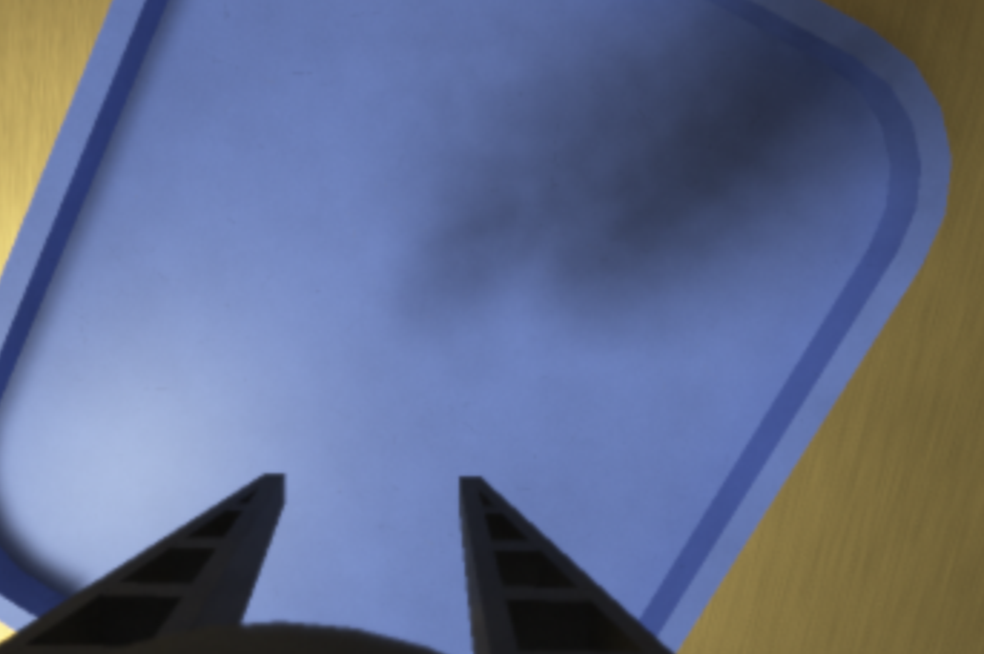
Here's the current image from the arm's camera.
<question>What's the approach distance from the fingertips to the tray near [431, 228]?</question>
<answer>6.4 cm.</answer>
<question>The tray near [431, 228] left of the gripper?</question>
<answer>Nope.</answer>
